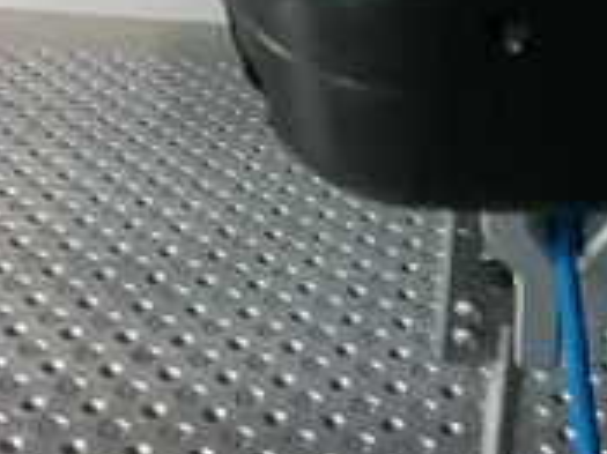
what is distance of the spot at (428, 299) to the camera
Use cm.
~42.1 cm
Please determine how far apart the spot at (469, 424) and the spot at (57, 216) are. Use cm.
~21.7 cm
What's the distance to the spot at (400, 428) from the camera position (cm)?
~35.6 cm
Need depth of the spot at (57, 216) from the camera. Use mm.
~482 mm
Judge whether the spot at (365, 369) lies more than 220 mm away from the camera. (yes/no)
yes
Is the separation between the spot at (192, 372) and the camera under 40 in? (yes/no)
yes
